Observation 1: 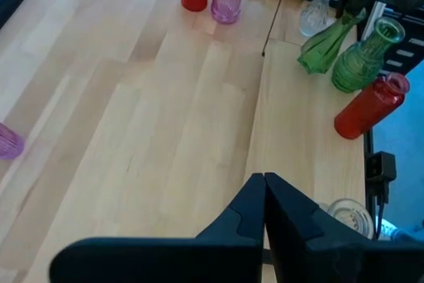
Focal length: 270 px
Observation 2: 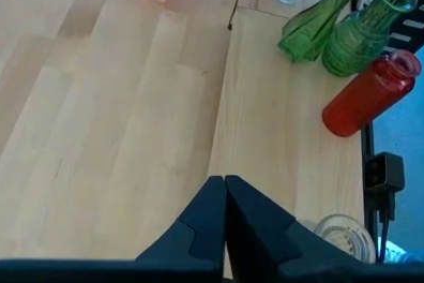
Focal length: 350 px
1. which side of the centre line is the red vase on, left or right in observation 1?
right
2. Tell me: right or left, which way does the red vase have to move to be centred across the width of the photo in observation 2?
left
